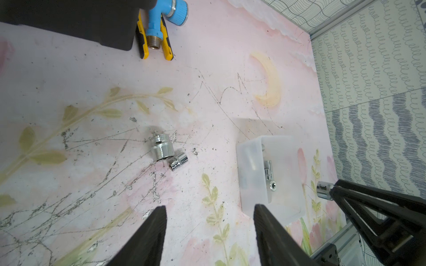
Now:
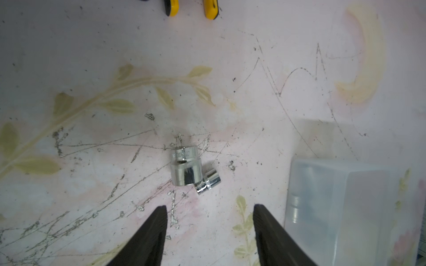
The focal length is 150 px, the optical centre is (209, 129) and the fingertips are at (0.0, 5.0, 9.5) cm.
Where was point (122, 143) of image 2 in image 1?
[114, 138]
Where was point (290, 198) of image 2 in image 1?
[239, 173]
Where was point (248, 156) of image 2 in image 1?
[205, 144]
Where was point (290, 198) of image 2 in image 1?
[240, 172]
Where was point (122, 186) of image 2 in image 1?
[114, 171]
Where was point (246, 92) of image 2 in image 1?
[197, 102]
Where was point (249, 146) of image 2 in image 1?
[205, 137]
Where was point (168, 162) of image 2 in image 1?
[148, 151]
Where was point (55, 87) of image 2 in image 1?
[65, 102]
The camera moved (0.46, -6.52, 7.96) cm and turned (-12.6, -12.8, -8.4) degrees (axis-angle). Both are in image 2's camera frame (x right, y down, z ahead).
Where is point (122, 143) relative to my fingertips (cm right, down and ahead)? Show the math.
Match in image 1: (114, 138)
Lens distortion: small
Without the rotation = (114, 138) rotated by (12.6, 12.8, 8.4) degrees = (156, 95)
Shift in y = 95 - 143 = -48 px
Pixels from centre = 95 - 129 = -34 px
Depth = (focal length · move down - pixels from centre · move ahead) / shift = (150 · (-6.52) - (-34) · 7.96) / (-48) = (-978 - (-270.64)) / (-48) = -707.36 / (-48) = 14.7 cm
Right of the camera ≈ -8.6 cm
Down from the camera ≈ 1.2 cm
Offset = (right, down, depth) - fingertips = (-8.6, 1.2, 14.7) - (0.0, 5.0, 9.5) = (-8.6, -3.8, 5.2) cm
Between the fingers? no
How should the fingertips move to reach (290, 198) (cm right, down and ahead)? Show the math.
Match in image 1: (239, 173)
Lens distortion: small
Without the rotation = (239, 173) rotated by (12.6, 12.8, 8.4) degrees = (269, 147)
Shift in y = 147 - 198 = -51 px
Pixels from centre = 147 - 129 = 18 px
Depth = (focal length · move down - pixels from centre · move ahead) / shift = (150 · (-6.52) - 18 · 7.96) / (-51) = (-978 - 143.28) / (-51) = -1121.28 / (-51) = 22.0 cm
Right of the camera ≈ 11.9 cm
Down from the camera ≈ 9.6 cm
Offset = (right, down, depth) - fingertips = (11.9, 9.6, 22.0) - (0.0, 5.0, 9.5) = (11.9, 4.6, 12.5) cm
Between the fingers? no
